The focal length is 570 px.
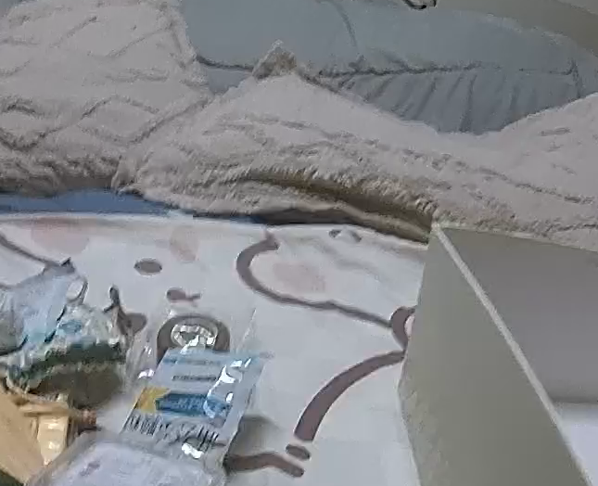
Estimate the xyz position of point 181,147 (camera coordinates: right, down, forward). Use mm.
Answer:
(-129, -111, 641)

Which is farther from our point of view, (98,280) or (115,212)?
(115,212)

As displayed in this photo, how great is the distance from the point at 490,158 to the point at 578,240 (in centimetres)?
17.5

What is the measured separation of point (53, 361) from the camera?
0.286 m

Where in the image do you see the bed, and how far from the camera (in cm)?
(335,332), 41.8 cm

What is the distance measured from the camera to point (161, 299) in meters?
0.429

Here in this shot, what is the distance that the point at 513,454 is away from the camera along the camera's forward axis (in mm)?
187

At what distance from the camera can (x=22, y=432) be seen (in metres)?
0.235

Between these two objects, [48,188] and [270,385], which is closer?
[270,385]

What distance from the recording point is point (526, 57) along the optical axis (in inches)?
36.80

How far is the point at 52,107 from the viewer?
2.229ft

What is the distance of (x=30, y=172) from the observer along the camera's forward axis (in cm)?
63.8

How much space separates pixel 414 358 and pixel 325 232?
8.28 inches

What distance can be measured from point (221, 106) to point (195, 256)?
0.336 meters

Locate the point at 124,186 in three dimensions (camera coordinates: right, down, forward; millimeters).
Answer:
(-186, -66, 608)

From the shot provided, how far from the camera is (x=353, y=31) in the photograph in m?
0.923

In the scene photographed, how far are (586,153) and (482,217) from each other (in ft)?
0.683

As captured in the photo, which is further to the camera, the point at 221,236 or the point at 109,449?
the point at 221,236
